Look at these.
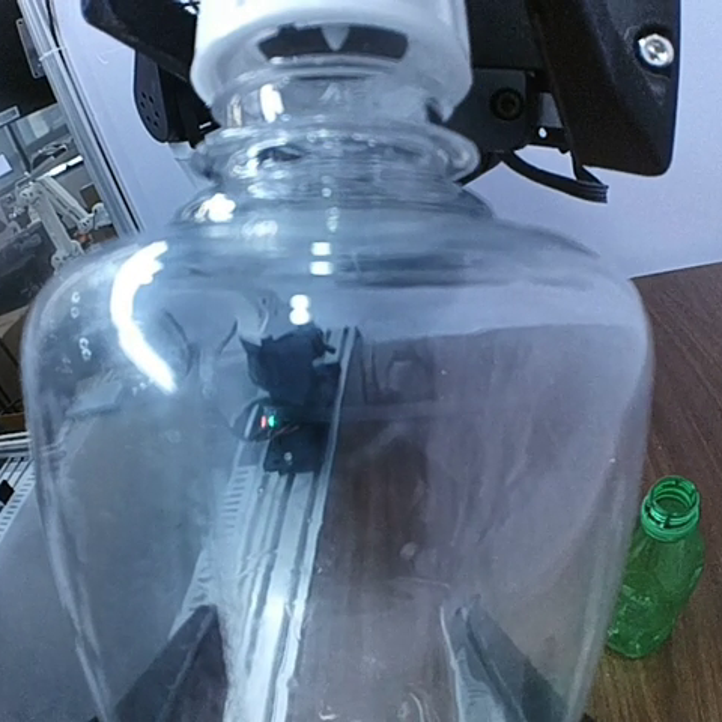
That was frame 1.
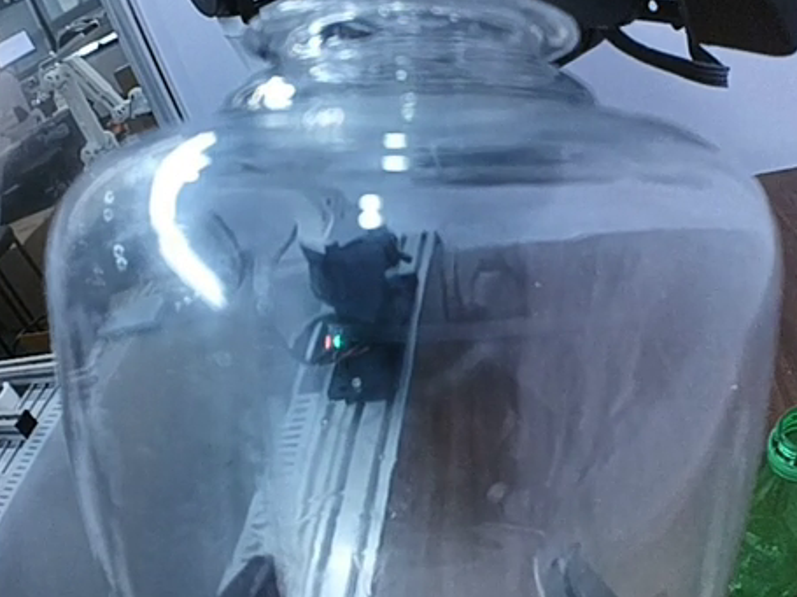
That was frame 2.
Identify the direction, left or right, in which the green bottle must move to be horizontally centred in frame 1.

left

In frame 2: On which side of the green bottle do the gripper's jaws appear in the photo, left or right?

left

